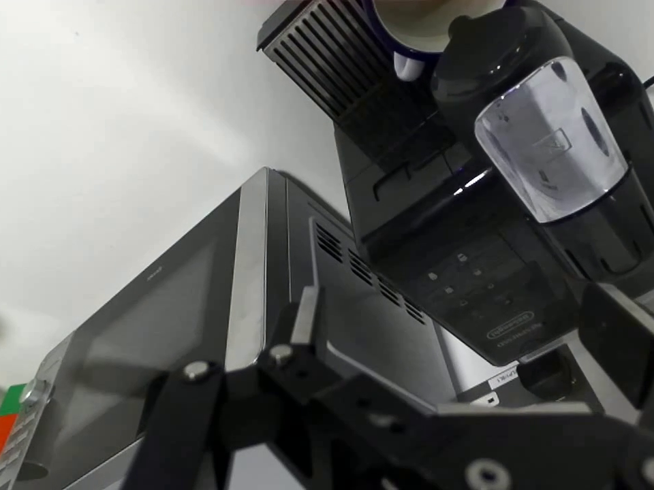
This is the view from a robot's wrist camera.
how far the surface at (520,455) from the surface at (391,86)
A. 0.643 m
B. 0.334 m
B
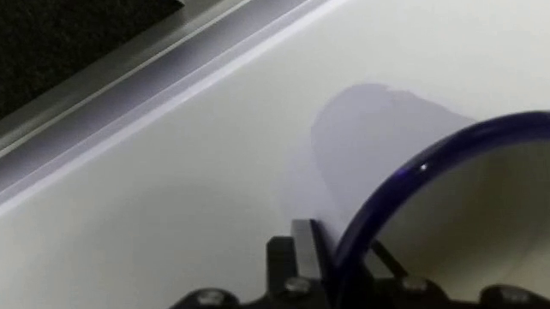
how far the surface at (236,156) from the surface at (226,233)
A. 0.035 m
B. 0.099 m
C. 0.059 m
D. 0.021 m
A
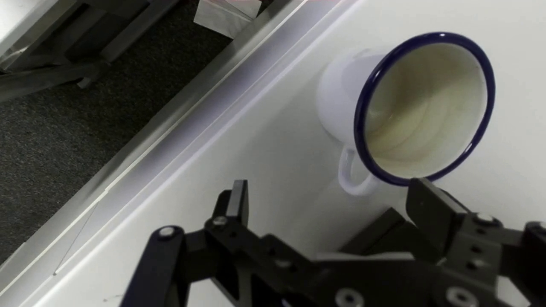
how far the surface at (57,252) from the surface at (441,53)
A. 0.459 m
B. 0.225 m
A
